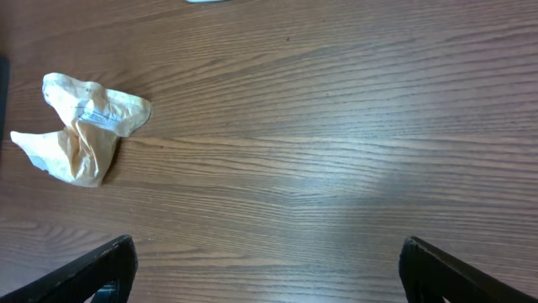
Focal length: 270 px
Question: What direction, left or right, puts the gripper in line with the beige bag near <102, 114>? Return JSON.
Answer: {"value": "left"}

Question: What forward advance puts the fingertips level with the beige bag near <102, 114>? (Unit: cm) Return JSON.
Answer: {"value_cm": 33}

